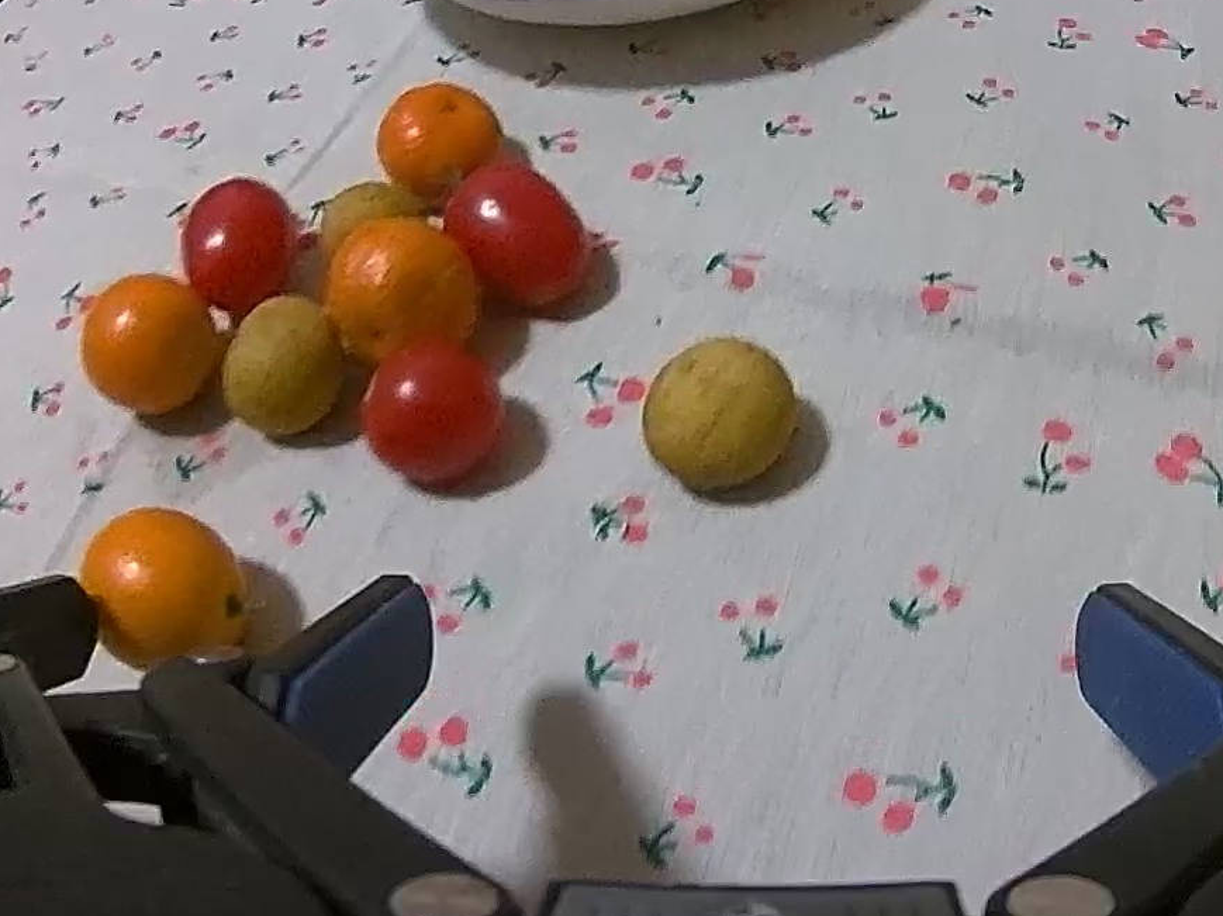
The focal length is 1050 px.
### gripper aperture needed for the tomato at (431, 415)? (Unit: cm) Reply in plain English.
2.8 centimeters wide.

### Is the breadth of the yellow fruit at (721, 403) smaller than 4 centimeters? Yes or no?
Yes.

### Which one is closer up, the yellow fruit at (721, 403) or the cherry-print cloth? Reply in plain English.
the yellow fruit

### How much distance lies between the cherry-print cloth at (1128, 225) and the tomato at (431, 415), point to point? (Unit: cm) Reply in plain English.
I get 16.8 centimeters.

